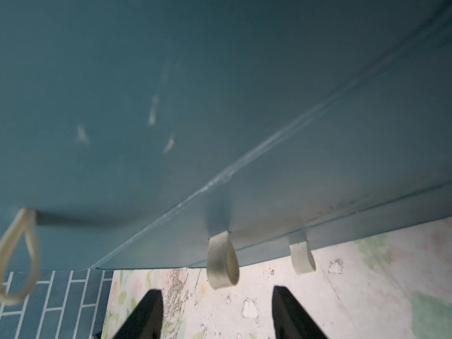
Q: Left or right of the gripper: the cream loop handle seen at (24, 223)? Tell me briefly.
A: Relative to my fingers, the cream loop handle seen at (24, 223) is on my left.
